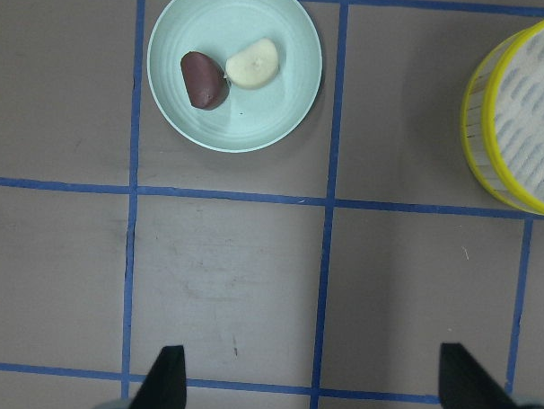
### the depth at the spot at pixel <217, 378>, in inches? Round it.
21 in.

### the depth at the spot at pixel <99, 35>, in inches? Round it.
20 in.

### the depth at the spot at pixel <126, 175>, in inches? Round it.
20 in.

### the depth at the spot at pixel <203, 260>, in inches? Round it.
20 in.

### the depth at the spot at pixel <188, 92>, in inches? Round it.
18 in.

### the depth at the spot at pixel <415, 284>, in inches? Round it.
20 in.

